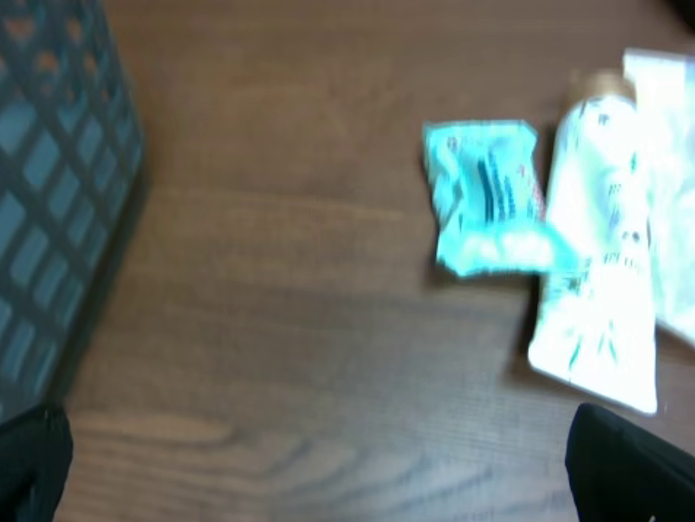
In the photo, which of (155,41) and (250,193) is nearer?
(250,193)

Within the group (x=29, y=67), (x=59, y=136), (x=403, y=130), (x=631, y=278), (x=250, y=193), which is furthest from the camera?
(x=403, y=130)

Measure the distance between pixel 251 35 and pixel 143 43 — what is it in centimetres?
10.6

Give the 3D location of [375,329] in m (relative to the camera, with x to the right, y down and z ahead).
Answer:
(0.016, 0.041, 0.286)

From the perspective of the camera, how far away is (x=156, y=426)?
257mm

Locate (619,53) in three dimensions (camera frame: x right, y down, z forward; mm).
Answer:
(229, -175, 415)

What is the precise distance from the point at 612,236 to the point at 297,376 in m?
0.193

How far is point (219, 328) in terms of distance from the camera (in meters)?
0.288

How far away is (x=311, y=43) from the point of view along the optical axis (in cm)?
43.6

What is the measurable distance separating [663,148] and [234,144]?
0.303m

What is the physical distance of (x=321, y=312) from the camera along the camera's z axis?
29.3 centimetres

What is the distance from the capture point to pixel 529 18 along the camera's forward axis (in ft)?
1.459

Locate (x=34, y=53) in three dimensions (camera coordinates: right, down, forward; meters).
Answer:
(-0.132, -0.087, 0.188)

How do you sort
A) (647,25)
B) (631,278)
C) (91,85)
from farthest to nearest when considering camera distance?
(647,25) → (631,278) → (91,85)

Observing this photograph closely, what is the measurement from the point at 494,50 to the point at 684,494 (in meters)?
0.424

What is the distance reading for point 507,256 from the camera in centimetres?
28.0

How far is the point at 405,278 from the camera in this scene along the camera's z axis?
0.304 metres

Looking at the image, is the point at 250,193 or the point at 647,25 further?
the point at 647,25

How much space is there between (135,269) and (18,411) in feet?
0.401

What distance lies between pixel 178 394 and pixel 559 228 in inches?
9.63

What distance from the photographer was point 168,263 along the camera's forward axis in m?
0.312

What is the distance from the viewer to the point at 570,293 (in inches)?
10.28
